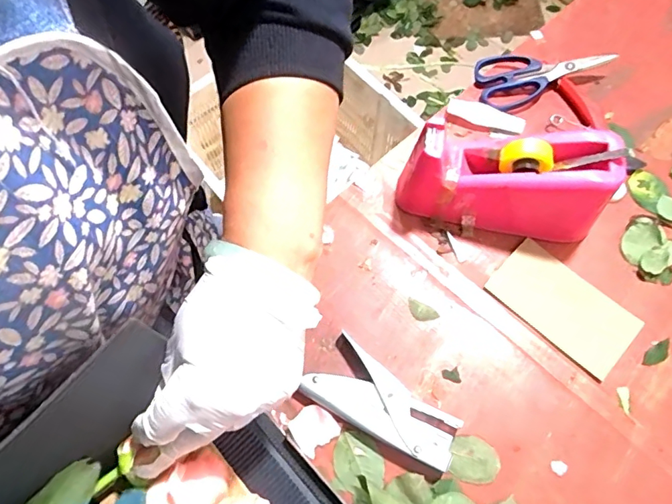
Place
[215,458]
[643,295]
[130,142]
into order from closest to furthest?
[130,142] < [215,458] < [643,295]

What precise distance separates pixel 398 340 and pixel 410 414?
3.01 inches

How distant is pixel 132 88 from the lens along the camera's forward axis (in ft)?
0.678

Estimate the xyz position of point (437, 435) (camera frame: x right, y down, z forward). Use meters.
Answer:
(0.091, 0.163, 0.432)

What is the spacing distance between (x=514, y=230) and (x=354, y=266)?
17.6 centimetres

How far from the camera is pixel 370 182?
564 mm

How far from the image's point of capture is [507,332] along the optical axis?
1.617ft

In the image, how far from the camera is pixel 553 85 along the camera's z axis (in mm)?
598

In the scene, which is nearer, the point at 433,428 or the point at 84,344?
the point at 84,344

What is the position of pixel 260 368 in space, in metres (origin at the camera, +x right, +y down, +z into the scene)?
(-0.042, 0.065, 0.271)

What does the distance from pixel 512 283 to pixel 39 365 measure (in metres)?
0.426

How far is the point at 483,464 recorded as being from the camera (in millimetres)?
440

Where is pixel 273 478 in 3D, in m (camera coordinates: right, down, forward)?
(-0.043, 0.155, 0.333)

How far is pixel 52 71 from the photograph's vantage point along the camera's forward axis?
0.581 feet

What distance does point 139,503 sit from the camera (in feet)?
0.957

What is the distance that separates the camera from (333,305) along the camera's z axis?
19.96 inches

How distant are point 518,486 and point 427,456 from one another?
8.7cm

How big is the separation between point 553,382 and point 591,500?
10.3 cm

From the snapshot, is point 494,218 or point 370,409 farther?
point 494,218

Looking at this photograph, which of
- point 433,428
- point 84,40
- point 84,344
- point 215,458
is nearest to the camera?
point 84,40

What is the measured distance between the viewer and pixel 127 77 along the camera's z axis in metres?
0.199

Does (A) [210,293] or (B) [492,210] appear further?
(B) [492,210]
